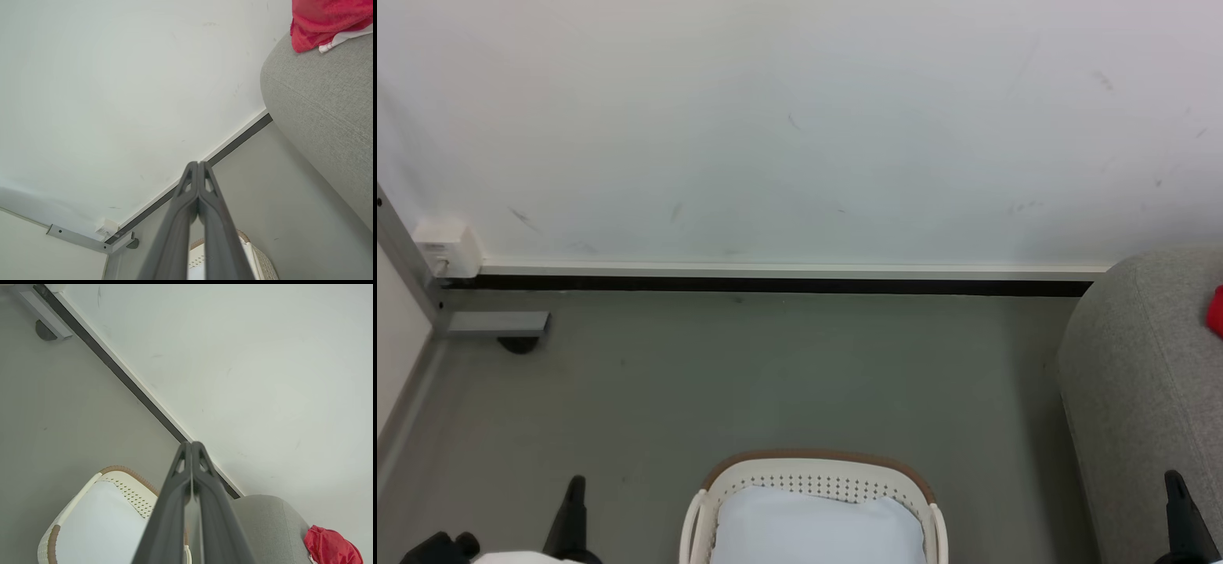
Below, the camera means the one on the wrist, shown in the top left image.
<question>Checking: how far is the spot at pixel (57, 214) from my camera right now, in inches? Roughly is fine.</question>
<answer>Approximately 40 inches.</answer>
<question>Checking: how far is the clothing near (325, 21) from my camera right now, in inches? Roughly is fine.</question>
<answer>Approximately 9 inches.</answer>
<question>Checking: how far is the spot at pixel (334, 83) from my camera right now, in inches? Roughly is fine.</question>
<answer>Approximately 9 inches.</answer>
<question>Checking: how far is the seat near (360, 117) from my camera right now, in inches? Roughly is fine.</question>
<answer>Approximately 7 inches.</answer>
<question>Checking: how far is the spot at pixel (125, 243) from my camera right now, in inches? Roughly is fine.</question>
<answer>Approximately 36 inches.</answer>
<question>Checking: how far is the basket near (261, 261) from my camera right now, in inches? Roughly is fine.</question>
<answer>Approximately 14 inches.</answer>
